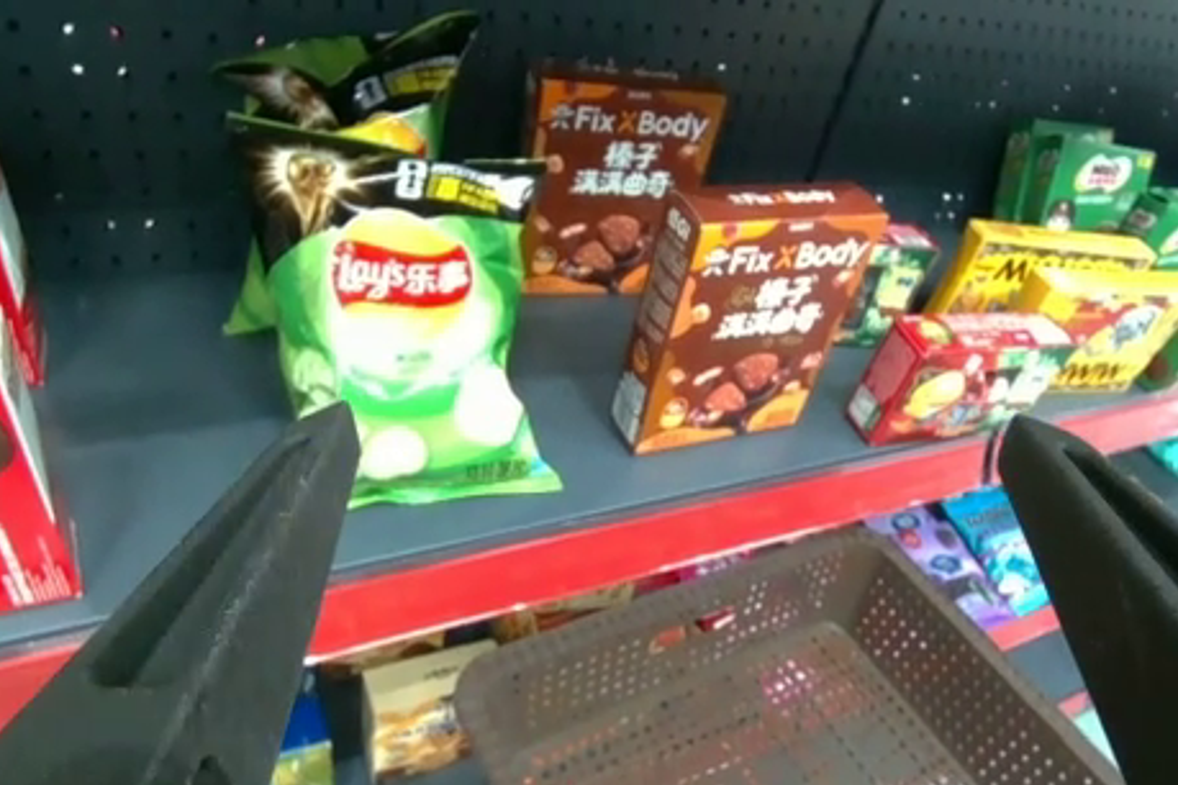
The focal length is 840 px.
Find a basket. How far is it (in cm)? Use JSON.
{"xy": [768, 740], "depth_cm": 60.2}
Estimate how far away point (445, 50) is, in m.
0.509
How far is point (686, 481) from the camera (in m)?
0.557
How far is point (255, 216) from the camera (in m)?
0.454
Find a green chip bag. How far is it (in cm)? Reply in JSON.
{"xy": [386, 227], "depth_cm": 46.3}
